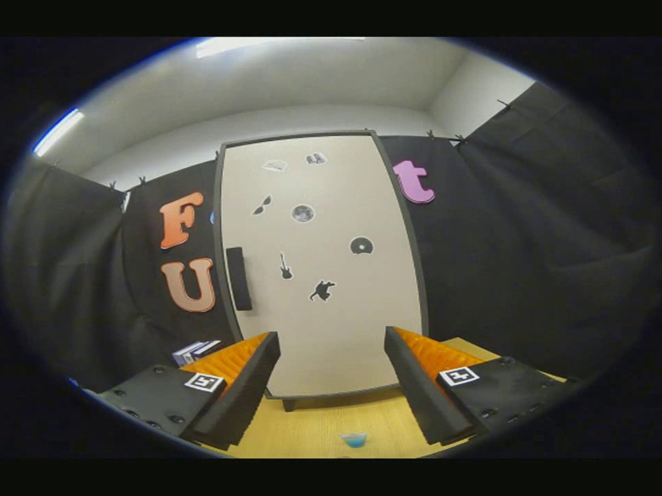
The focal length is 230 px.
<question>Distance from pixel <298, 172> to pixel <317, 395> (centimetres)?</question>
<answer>55.7 cm.</answer>
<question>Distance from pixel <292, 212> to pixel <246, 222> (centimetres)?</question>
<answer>9.8 cm.</answer>
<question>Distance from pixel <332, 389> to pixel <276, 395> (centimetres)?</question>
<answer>12.5 cm.</answer>
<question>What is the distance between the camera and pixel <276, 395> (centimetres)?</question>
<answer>38.0 cm.</answer>
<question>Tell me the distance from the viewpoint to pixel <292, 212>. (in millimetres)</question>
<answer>448 mm.</answer>
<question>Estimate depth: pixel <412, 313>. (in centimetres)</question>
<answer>41.9 cm.</answer>
